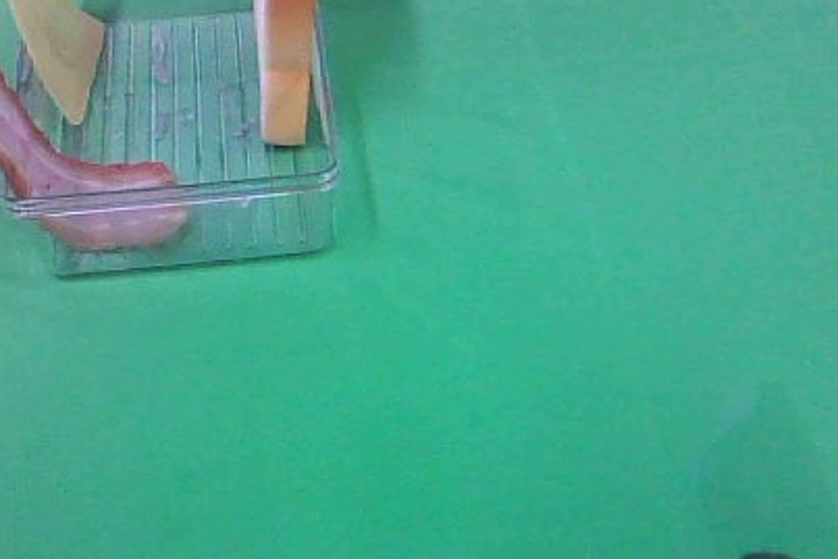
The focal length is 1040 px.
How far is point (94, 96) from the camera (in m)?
0.504
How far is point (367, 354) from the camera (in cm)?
41.1
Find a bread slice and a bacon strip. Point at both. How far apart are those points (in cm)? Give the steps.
Bread slice: at (279, 65), depth ~ 44.3 cm
Bacon strip: at (38, 171), depth ~ 42.0 cm
Offset in the image plane ~ 10.8 cm
Depth offset = 44.3 - 42.0 = 2.3 cm
Total distance = sqrt(offset in the image plane**2 + depth offset**2) = sqrt(10.8**2 + 2.3**2) = 11.0 cm
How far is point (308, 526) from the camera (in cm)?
36.8
